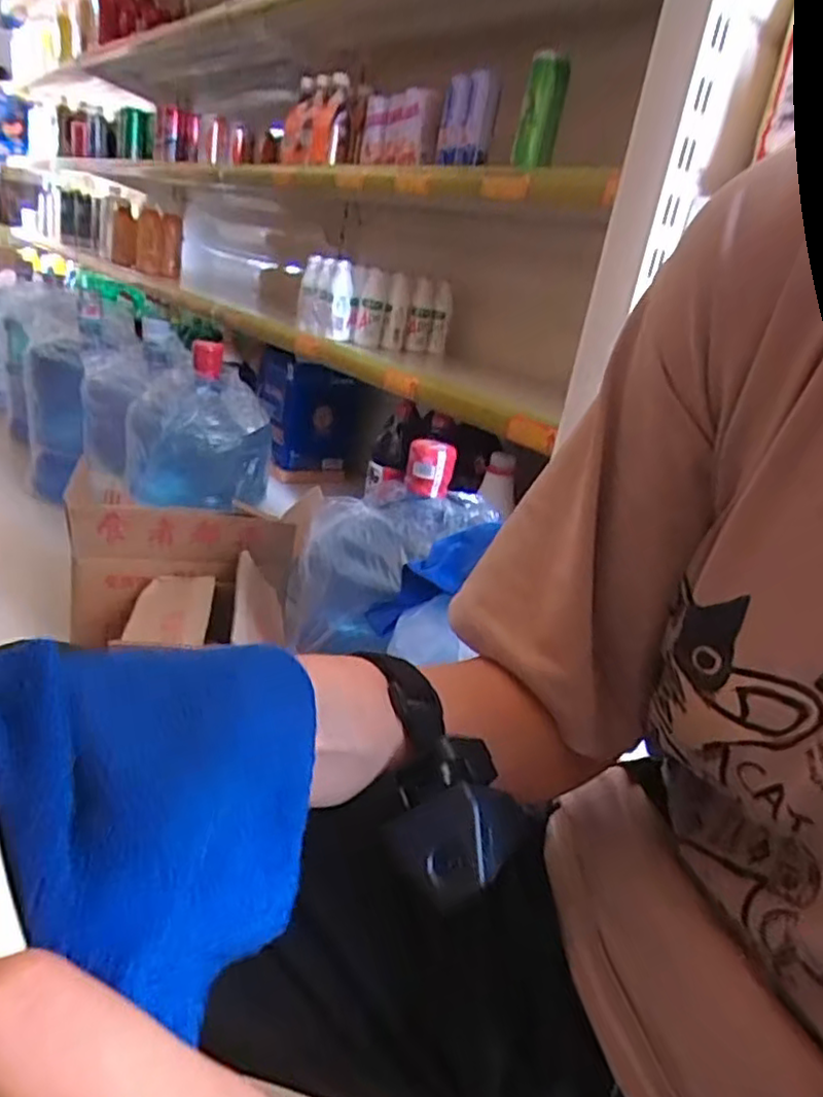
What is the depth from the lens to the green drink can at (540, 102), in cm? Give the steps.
Opposite edges: (555, 51), (528, 170)
Physical size parallel to the image plane ≈ 16.9 cm
Apparent size = √((555 − 528)² + (170 − 51)²) = 122 px
Focal length ≈ 690 px
Depth = focal length × physical size ÷ apparent size = 690 × 16.9 ÷ 122 = 95.6 cm
